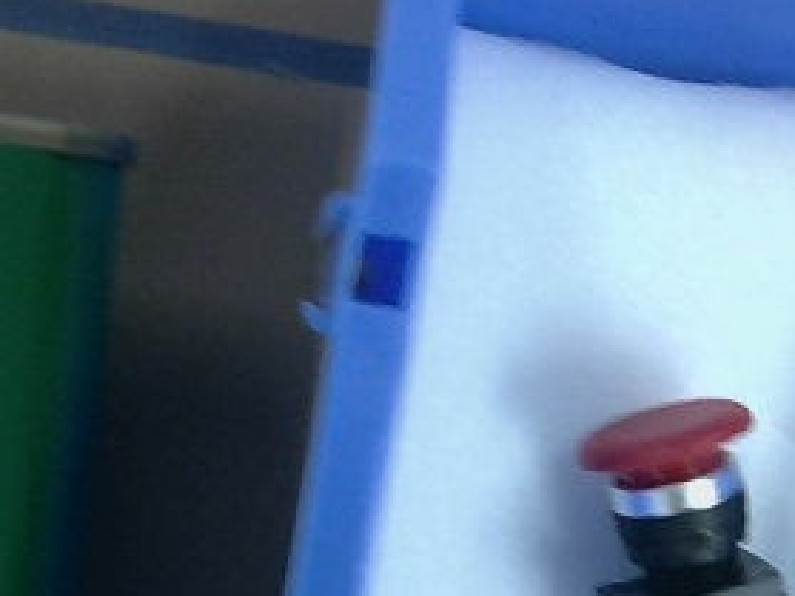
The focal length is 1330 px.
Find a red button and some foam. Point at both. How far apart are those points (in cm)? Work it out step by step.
Red button: pixel (673, 443), depth: about 27.6 cm
Foam: pixel (642, 238), depth: about 30.3 cm
Gap in the image plane: about 4.8 cm
Depth gap = 30.3 - 27.6 = 2.7 cm
Straight-line distance = sqrt(gap in the image plane^2 + depth gap^2) = sqrt(4.8^2 + 2.7^2) = 5.5 cm
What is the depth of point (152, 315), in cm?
32.5
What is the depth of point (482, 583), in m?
0.311
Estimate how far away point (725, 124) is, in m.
0.300
